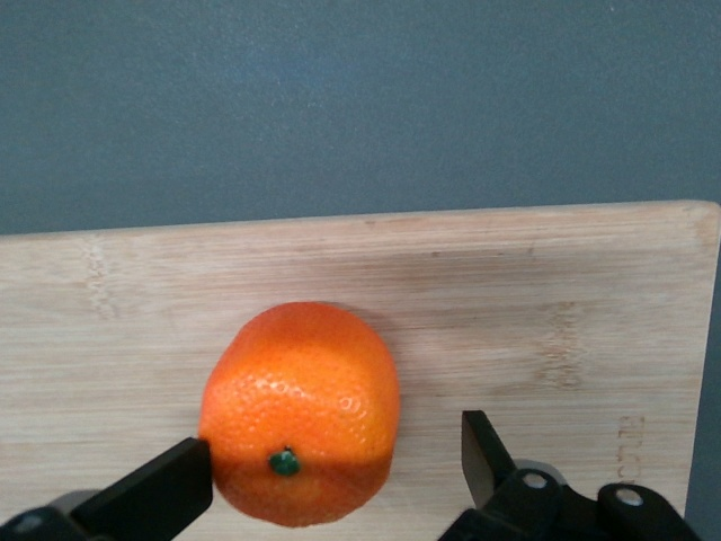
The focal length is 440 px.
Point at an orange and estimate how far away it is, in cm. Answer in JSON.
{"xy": [301, 408], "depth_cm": 12.8}
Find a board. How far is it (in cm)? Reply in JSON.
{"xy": [557, 320], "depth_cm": 16.8}
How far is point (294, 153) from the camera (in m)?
0.172
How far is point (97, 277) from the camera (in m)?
0.174
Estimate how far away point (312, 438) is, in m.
0.128
